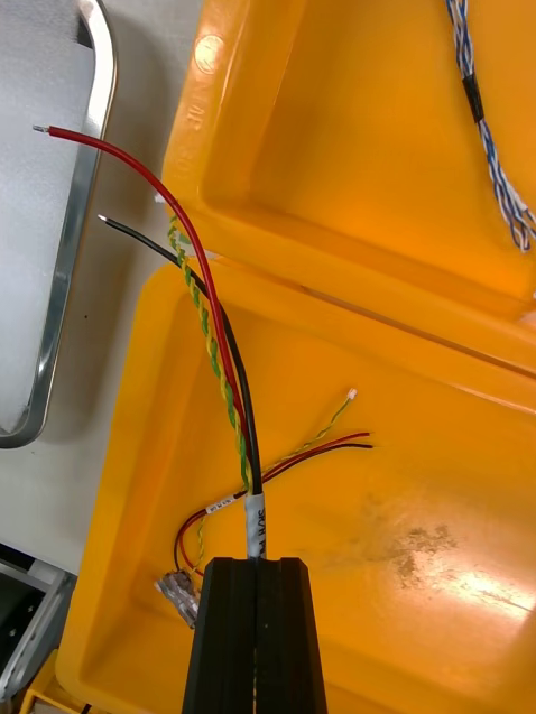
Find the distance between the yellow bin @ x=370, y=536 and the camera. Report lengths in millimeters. 283 mm
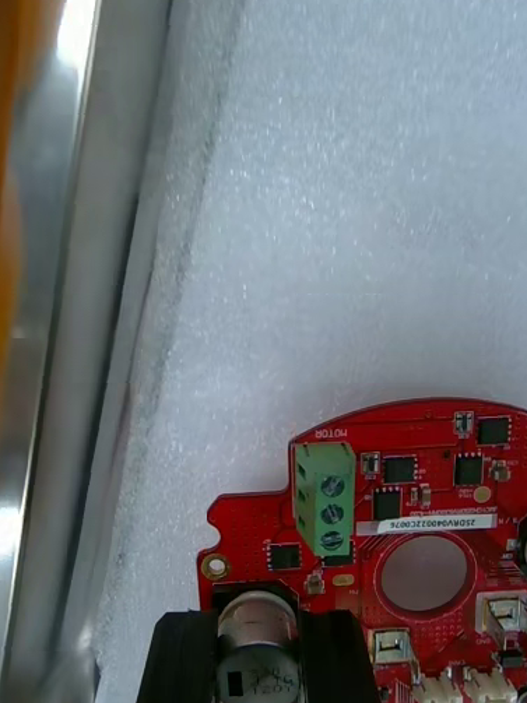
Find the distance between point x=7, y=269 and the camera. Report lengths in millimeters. 87 mm
